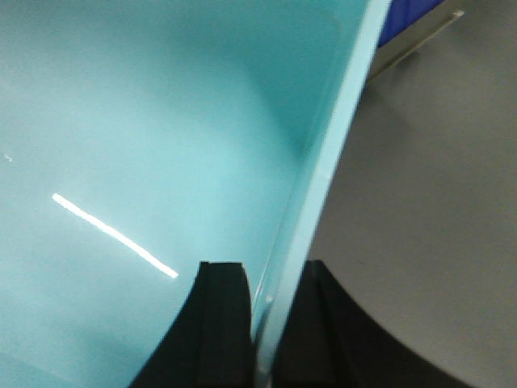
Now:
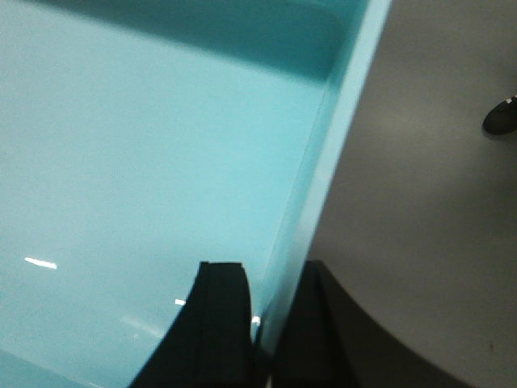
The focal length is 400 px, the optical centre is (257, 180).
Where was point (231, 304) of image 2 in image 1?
on the gripper
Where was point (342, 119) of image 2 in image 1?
[342, 120]
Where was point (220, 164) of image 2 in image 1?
[219, 165]
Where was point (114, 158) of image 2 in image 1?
[112, 159]
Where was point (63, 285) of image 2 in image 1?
[61, 287]
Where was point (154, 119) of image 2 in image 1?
[153, 119]
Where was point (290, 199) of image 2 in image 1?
[289, 200]
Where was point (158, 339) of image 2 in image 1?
[157, 341]
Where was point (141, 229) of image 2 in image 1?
[140, 231]
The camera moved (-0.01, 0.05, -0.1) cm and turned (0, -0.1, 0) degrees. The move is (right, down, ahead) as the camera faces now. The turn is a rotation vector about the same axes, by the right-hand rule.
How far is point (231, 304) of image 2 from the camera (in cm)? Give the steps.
Match in image 1: it moves with the camera, so can't triangulate
Depth by eye ≈ 9.0 cm
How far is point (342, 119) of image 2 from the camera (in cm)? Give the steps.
Match in image 1: (342, 120)
Lens distortion: small
Corrected for the turn = (342, 120) rotated by (0, 0.1, 0) degrees = (343, 120)
Parallax in x = 343 - 342 = 1 px, too small to triangulate
Depth by eye ≈ 10.9 cm
